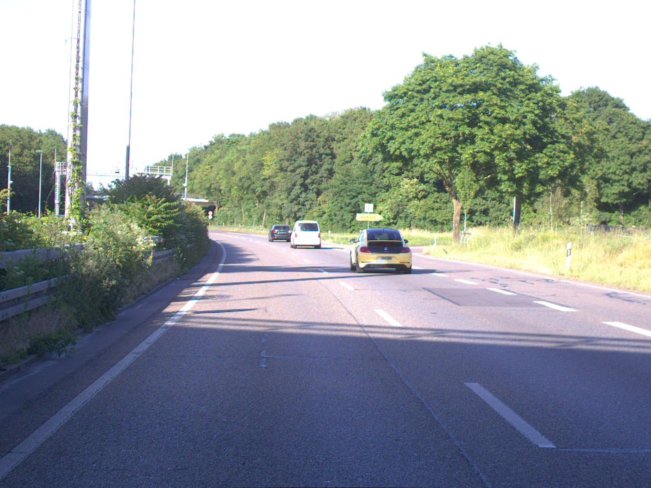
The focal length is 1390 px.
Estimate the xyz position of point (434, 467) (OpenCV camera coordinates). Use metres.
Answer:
(0.69, 1.40, 8.82)

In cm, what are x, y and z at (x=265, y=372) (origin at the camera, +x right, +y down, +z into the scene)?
(-62, 131, 1422)

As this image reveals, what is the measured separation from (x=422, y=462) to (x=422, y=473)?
1.50 feet

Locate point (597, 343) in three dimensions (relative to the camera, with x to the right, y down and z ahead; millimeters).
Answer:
(3586, 1300, 18409)

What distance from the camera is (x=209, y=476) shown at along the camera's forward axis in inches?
326

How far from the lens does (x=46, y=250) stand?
56.8ft

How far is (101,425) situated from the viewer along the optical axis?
10.5 metres

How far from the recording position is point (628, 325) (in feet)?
72.4

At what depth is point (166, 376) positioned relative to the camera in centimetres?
1363

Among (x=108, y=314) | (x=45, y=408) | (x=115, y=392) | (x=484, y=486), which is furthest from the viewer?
(x=108, y=314)

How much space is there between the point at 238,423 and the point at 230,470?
1.93 m

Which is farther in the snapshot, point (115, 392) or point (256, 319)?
point (256, 319)

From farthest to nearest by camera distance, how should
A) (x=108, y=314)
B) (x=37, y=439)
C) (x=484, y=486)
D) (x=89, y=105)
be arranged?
(x=89, y=105) > (x=108, y=314) > (x=37, y=439) > (x=484, y=486)

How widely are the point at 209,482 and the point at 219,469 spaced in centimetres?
34

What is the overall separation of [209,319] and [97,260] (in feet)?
9.31

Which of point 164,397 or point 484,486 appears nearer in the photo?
point 484,486

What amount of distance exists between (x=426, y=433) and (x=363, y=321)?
1138 centimetres

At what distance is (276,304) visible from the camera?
2584cm

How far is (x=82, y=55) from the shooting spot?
29.7 m

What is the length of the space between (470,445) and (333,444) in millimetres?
937

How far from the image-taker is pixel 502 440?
9871mm

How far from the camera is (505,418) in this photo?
11.0 metres

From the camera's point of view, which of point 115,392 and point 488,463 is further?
point 115,392
